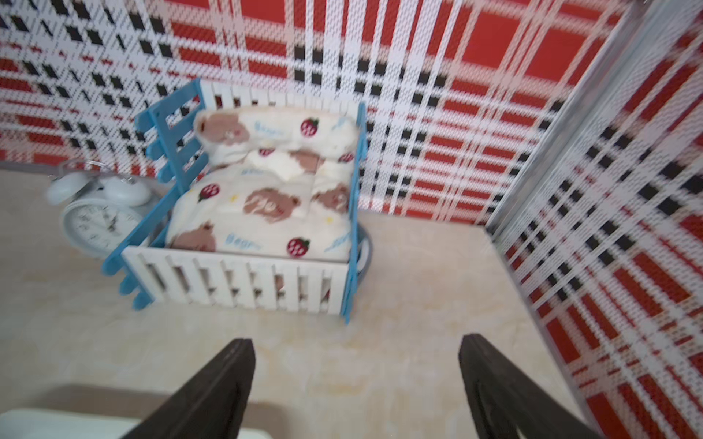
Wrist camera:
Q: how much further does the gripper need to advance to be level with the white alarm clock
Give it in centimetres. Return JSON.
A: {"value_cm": 24.1}
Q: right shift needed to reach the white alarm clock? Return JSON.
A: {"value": false}
